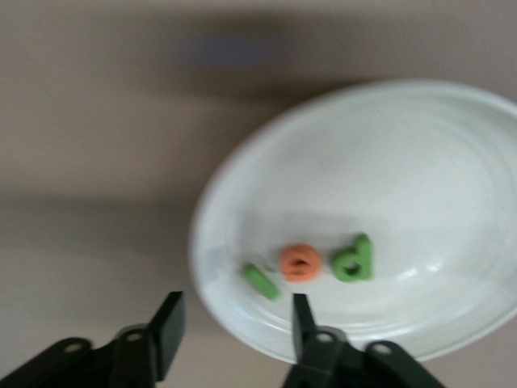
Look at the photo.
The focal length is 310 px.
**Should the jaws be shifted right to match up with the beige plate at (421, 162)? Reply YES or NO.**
YES

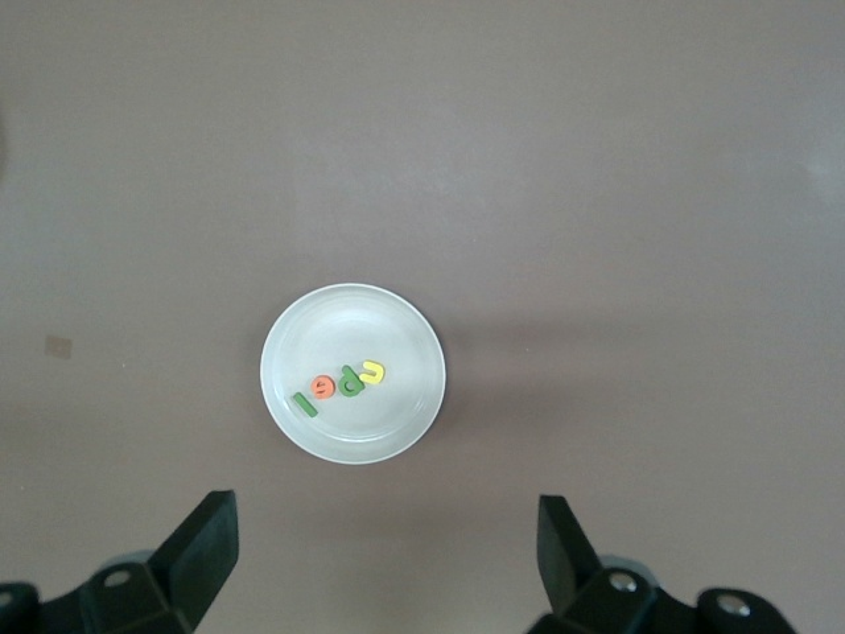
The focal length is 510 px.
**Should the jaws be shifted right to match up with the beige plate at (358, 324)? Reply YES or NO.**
NO

